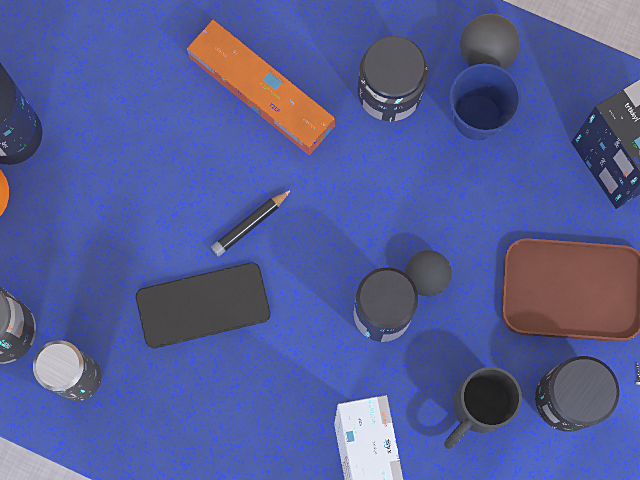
Depth reading at point (293,121)?
1.64 m
From where this photo was taken, how far away is the cup near (484,100)?
1.68 m
What is the depth value of the can near (577,394)?
1.51 m
how far the cup near (484,100) from the phone near (202,305)
0.41 m
What depth does the camera see the phone near (202,305) at?
1.63 m
How far away does point (246,323) sit from the point where this was shot?
1.62 m
For this image, determine the depth of point (21,4).
1.70 m
How far are the can near (577,394) and point (502,59) from each other?
0.40 m
